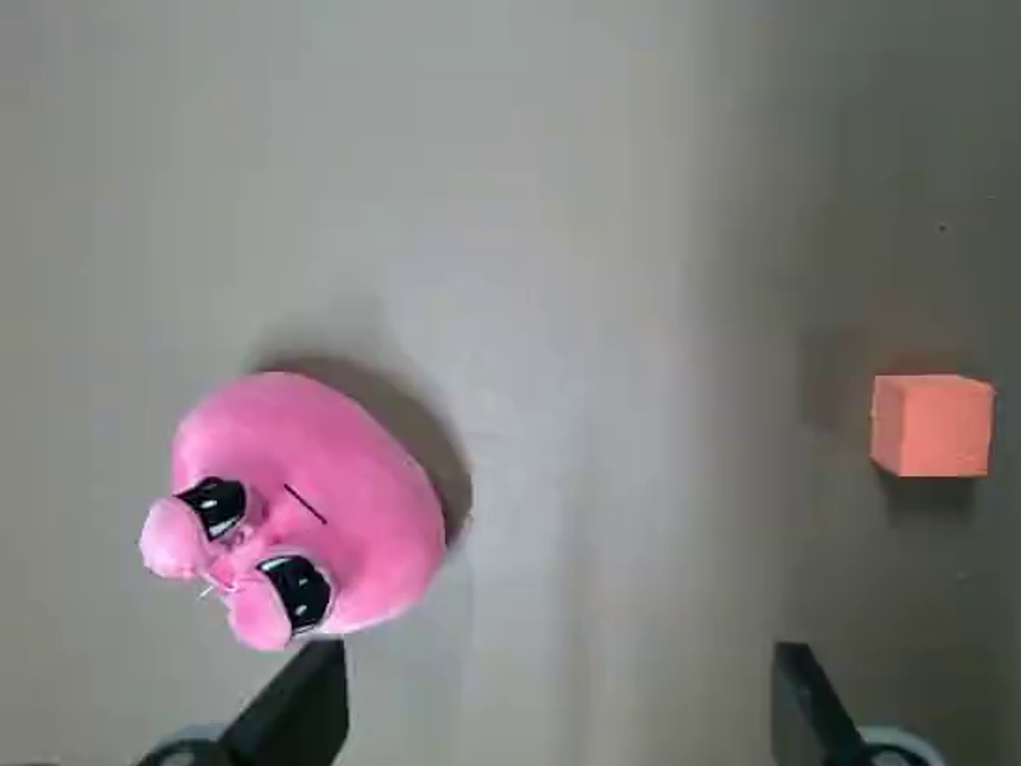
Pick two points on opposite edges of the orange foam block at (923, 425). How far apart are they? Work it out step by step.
Actual size ≈ 8.0 cm
Edges: (872, 425), (992, 425)
Apparent size = 992 - 872 = 120 px
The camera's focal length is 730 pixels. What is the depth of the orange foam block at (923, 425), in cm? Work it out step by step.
Depth = focal length × actual size / apparent size = 730 × 8.0 / 120 = 48.7 cm
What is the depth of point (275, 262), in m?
0.531
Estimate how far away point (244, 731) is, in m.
0.112
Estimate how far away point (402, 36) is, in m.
0.499
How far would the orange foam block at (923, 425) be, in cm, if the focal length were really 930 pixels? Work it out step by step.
Depth = focal length × actual size / apparent size = 930 × 8.0 / 120 = 62.0 cm
